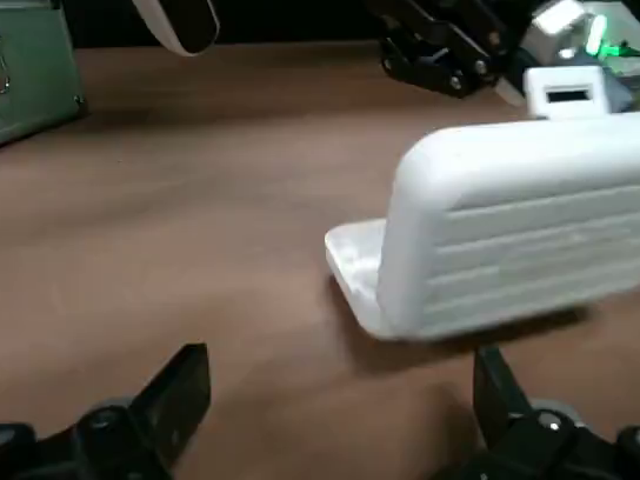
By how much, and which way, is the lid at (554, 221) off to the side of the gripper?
right by 2.5 inches
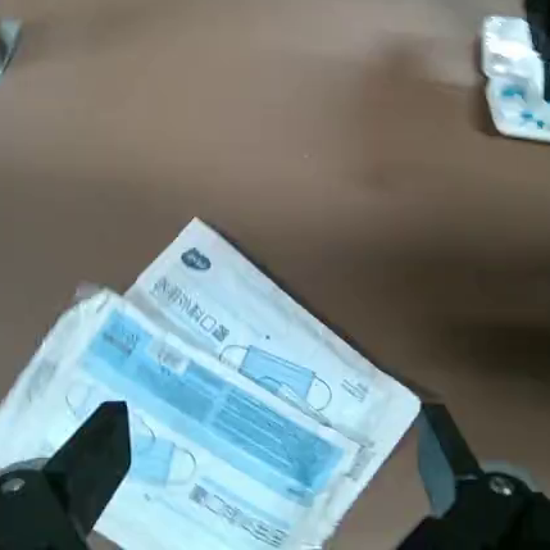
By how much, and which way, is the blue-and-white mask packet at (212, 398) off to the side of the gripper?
left by 2.5 inches
